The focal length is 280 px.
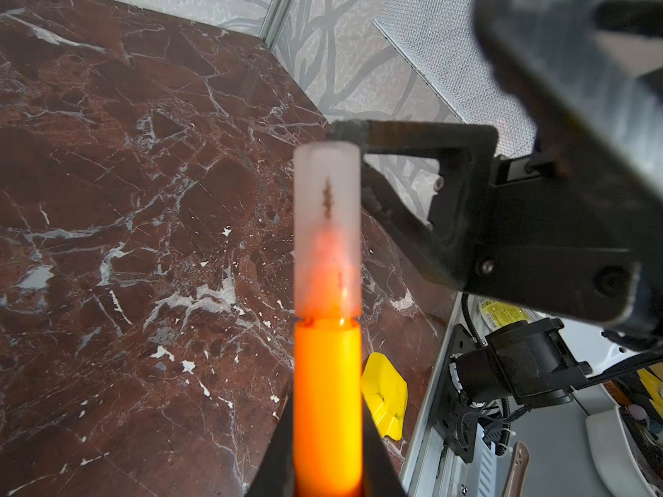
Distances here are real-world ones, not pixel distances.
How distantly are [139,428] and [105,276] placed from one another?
0.115 metres

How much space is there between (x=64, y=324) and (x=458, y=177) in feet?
0.890

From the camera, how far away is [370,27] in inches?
23.70

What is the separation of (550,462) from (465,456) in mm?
232

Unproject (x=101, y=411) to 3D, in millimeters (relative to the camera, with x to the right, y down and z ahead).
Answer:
(-156, 103, 188)

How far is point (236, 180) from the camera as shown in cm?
37.4

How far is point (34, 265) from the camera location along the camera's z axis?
0.677ft

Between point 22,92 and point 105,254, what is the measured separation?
181 millimetres

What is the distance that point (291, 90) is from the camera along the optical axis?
0.609 meters

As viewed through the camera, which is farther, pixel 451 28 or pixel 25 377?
pixel 451 28

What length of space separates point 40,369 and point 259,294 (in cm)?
16.9

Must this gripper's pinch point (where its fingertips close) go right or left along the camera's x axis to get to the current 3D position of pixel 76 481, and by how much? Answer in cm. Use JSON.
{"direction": "left", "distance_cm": 15.2}

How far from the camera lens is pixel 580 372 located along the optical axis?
0.290 metres

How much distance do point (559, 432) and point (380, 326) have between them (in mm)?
427

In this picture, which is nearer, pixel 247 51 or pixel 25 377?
pixel 25 377

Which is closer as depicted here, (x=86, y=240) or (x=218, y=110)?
(x=86, y=240)

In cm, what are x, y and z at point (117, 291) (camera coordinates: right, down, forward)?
(-17.7, 3.3, 22.8)

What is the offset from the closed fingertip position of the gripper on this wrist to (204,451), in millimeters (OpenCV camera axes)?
(-94, 92, 115)

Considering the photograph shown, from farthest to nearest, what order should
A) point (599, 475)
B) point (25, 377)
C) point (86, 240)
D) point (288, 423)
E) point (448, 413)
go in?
1. point (599, 475)
2. point (448, 413)
3. point (86, 240)
4. point (25, 377)
5. point (288, 423)

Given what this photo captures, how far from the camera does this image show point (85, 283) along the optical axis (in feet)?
0.719

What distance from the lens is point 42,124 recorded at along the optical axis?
26.2cm

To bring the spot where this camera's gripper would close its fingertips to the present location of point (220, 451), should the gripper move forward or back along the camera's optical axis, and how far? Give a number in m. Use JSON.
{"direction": "forward", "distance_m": 0.121}

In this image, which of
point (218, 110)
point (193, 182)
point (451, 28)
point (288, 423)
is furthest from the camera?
point (451, 28)

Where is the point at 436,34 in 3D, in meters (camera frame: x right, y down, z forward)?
(0.188, -0.356, 0.497)

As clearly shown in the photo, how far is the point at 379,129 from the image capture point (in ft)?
0.326

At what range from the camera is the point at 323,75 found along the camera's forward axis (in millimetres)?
691

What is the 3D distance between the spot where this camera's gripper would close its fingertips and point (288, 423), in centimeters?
1.8
